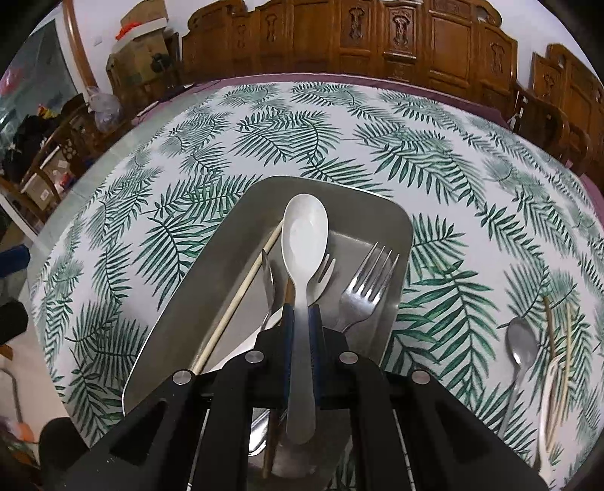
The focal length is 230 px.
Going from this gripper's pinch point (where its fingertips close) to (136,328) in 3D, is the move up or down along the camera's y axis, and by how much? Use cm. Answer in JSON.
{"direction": "down", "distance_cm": 3.2}

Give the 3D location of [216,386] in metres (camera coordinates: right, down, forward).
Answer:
(-0.027, 0.042, 0.062)

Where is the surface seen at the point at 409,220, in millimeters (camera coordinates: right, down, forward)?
(69, -22, 137)

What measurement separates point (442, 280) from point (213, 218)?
229 millimetres

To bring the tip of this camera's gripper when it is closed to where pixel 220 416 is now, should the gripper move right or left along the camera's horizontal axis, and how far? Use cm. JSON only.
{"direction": "left", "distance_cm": 2.3}

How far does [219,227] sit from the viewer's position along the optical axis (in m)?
0.149

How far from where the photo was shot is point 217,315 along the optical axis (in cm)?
16.6

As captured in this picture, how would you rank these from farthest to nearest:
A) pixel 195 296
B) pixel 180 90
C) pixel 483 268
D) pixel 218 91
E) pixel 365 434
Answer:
pixel 180 90 > pixel 218 91 > pixel 483 268 > pixel 195 296 > pixel 365 434

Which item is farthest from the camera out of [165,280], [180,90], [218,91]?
[180,90]

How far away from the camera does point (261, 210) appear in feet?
0.611

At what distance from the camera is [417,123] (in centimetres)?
31.7

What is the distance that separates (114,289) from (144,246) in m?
0.063

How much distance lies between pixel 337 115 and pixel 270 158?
0.538 feet

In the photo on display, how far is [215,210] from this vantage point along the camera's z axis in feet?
0.788

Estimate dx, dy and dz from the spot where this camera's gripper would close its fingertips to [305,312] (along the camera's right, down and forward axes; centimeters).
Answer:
(0.2, -0.5, -0.4)

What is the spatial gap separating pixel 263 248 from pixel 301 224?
46 mm

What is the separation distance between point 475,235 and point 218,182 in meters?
0.300

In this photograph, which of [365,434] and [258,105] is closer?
[365,434]

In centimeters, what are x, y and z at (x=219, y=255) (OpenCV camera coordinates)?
(-5.7, 0.0, 15.6)

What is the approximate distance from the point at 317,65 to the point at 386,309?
1269mm

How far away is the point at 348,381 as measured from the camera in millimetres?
72

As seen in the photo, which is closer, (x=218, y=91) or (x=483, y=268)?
(x=483, y=268)

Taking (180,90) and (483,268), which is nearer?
(483,268)

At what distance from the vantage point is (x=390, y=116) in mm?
334

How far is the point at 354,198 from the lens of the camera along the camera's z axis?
16.1 cm

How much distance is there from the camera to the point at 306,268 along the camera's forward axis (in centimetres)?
15.1

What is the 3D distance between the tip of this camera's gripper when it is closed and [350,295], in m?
0.053
